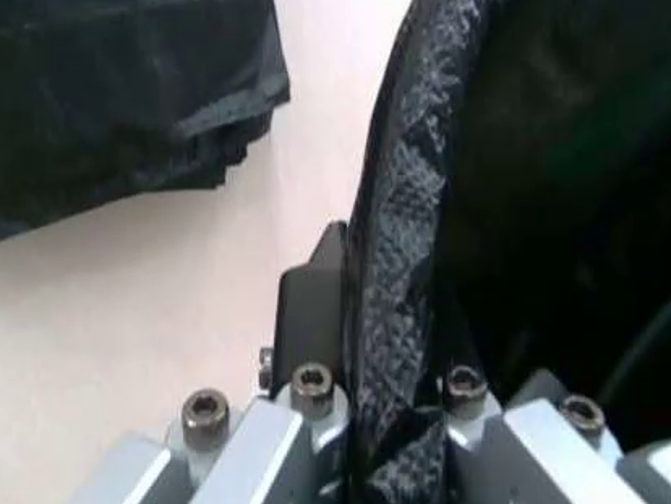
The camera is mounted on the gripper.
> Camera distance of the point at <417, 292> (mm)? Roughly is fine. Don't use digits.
ninety-seven millimetres
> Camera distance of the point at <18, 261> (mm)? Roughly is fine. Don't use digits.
four hundred twenty-eight millimetres
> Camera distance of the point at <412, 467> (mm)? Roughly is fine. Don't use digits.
ninety-one millimetres
